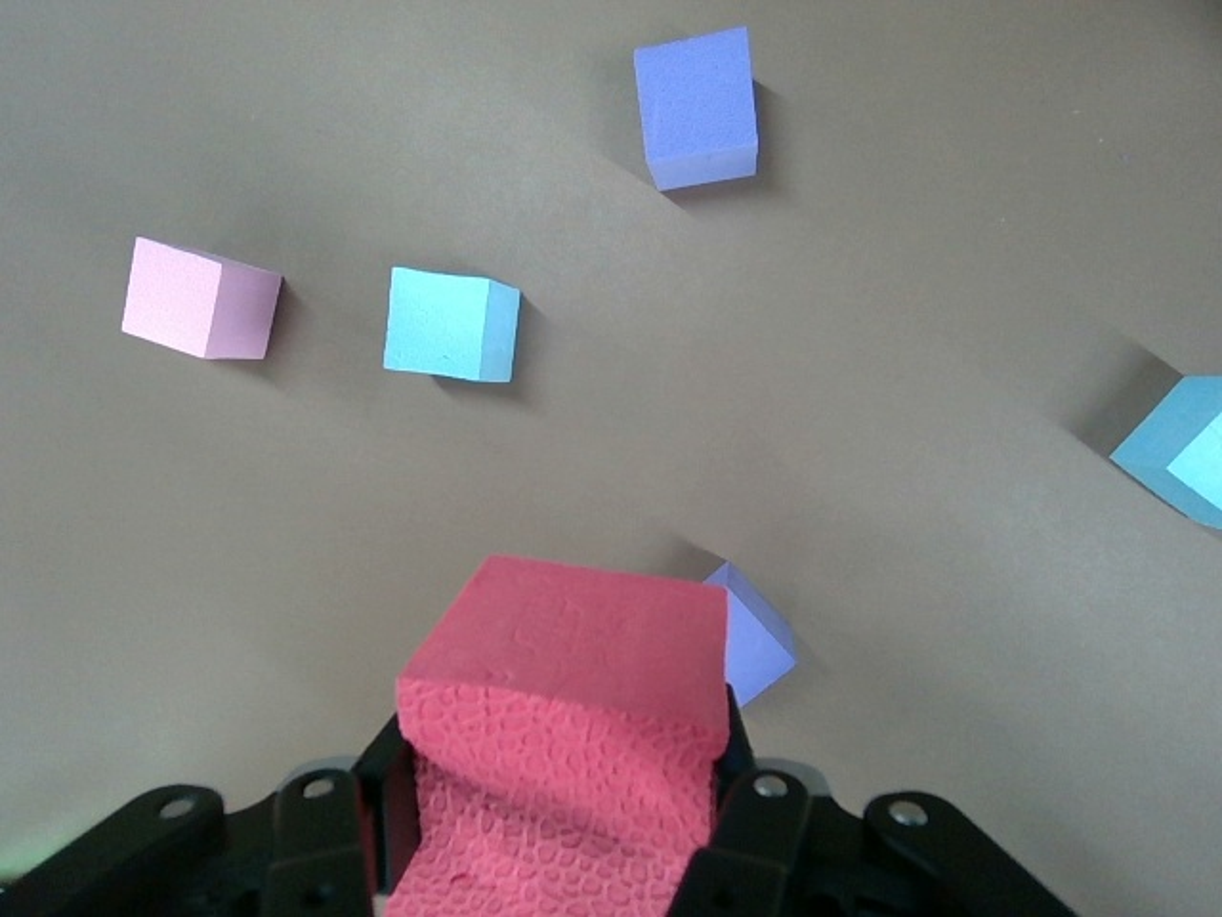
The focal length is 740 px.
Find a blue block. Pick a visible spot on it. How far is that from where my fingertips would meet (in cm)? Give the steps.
Where the fingertips would meet: at (570, 746), depth ≈ 16.4 cm
Blue block: at (694, 81), depth ≈ 38.9 cm
Forward = object depth − fingertip depth = 38.9 − 16.4 = 22.5 cm
Right of the fingertips ≈ 5.1 cm
Down from the fingertips ≈ -26.6 cm
Total distance = √(forward² + right² + down²) = √(22.5² + 5.1² + (-26.6)²) = 35.2 cm
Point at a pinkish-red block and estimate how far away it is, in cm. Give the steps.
Pixel: (566, 717)
Edges: (405, 734), (724, 748)
Size in pixels = √((724 − 405)² + (748 − 734)²) = 319 px
Actual size ≈ 5.8 cm
Depth = focal length × actual size / size in pixels = 740 × 5.8 / 319 = 13.5 cm
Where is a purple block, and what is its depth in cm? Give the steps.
Pixel: (760, 648)
Edges: (742, 574), (767, 688)
Size in pixels = √((767 − 742)² + (688 − 574)²) = 117 px
Actual size ≈ 7.3 cm
Depth = focal length × actual size / size in pixels = 740 × 7.3 / 117 = 46.2 cm
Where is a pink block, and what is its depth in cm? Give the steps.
Pixel: (201, 304)
Edges: (187, 351), (210, 255)
Size in pixels = √((210 − 187)² + (351 − 255)²) = 99 px
Actual size ≈ 6.1 cm
Depth = focal length × actual size / size in pixels = 740 × 6.1 / 99 = 45.6 cm
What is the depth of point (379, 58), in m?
0.474
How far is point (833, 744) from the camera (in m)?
0.482
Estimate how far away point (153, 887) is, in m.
0.095
